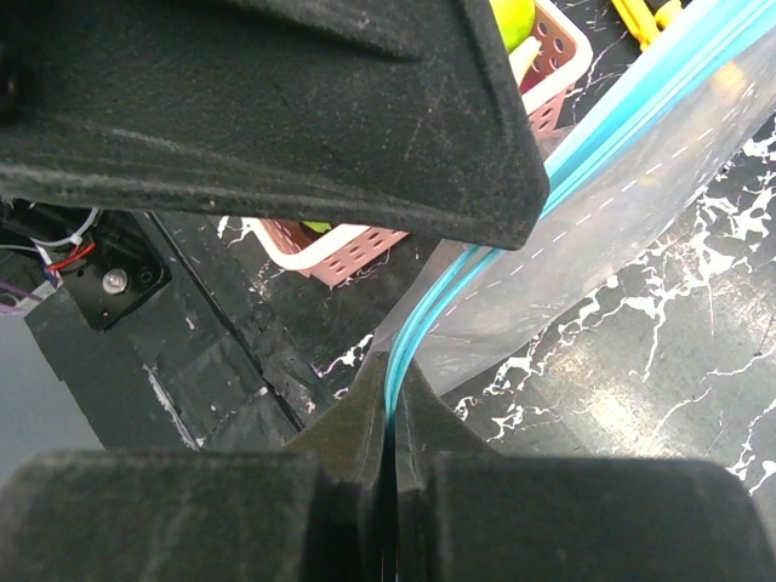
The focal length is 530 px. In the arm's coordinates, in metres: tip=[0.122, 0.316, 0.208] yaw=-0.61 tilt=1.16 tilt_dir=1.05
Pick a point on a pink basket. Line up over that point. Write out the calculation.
Pink basket: at (326, 260)
Where the gripper would land: (448, 408)
Error right in the image ~ -0.064 m
Error up in the image ~ 0.083 m
Image right, in the arm's axes = (cos(yaw), sin(yaw)) = (cos(-0.61), sin(-0.61)) = (0.820, -0.573)
Image up, in the arm's axes = (-sin(yaw), cos(yaw)) = (0.573, 0.820)
Move = error right * image right + error up * image up = -0.064 * (0.820, -0.573) + 0.083 * (0.573, 0.820) = (-0.005, 0.105) m
Goal = tip + move = (0.122, 0.316) + (-0.005, 0.105) = (0.117, 0.421) m
Distance to move = sqrt((-0.005)**2 + 0.105**2) = 0.105 m
Lined up already (within 0.02 m)? 0.105 >= 0.02, so no
